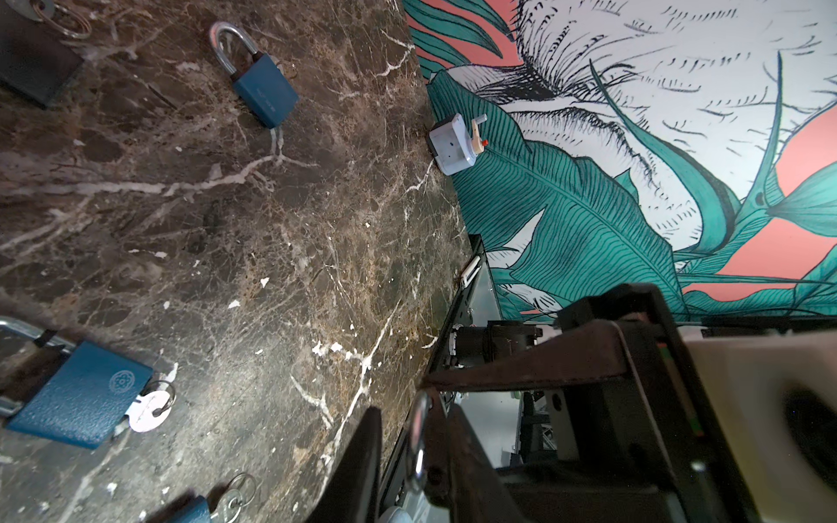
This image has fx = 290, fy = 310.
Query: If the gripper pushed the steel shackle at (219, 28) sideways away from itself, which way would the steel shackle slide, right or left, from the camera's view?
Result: left
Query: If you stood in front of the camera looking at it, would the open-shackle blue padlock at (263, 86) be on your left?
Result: no
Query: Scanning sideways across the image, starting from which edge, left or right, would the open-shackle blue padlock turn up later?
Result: right
